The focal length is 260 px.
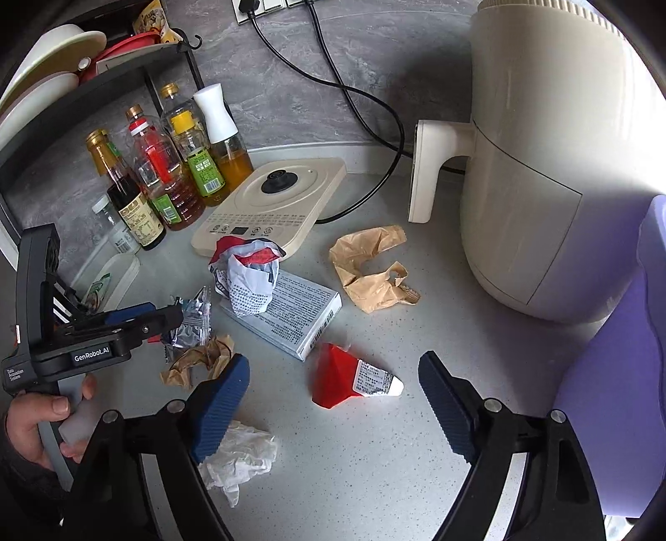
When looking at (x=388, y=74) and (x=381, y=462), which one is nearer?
(x=381, y=462)

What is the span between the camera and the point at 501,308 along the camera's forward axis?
0.20 m

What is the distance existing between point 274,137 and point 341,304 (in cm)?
34.7

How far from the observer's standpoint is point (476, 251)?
7.88 inches

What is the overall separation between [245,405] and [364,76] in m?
0.41

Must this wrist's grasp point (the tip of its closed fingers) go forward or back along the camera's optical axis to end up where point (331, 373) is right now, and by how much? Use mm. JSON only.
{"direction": "forward", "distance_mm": 41}

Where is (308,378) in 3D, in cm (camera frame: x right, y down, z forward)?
(-2.0, 7.6, 19.9)

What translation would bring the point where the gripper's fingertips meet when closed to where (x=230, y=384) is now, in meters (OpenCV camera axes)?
(-0.040, 0.002, -0.042)

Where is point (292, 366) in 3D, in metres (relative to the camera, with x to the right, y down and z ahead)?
(-0.034, 0.069, 0.207)

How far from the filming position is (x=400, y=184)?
346mm

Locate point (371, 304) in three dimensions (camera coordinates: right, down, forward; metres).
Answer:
(0.033, 0.016, 0.218)

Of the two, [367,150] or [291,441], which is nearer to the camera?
[291,441]

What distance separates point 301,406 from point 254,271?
113mm

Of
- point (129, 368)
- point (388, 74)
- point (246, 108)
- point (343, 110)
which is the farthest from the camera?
point (246, 108)

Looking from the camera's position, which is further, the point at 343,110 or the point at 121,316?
the point at 343,110

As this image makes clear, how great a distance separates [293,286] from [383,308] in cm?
8.5

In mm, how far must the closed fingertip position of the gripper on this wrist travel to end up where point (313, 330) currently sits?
75

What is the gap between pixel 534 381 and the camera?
15.2cm

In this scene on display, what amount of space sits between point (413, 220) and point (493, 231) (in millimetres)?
101

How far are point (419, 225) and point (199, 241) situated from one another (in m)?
0.28

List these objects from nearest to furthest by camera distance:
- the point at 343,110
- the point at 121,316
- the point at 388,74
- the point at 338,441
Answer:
the point at 338,441 < the point at 121,316 < the point at 388,74 < the point at 343,110

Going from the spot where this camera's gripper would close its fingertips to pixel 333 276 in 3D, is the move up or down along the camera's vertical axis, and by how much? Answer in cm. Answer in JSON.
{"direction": "up", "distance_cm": 4.5}

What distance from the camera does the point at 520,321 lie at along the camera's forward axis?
0.19 meters

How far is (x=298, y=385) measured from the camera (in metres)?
0.20

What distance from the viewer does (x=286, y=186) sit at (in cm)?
34.0

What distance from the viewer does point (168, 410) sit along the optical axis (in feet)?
0.21

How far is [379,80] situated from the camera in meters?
0.26
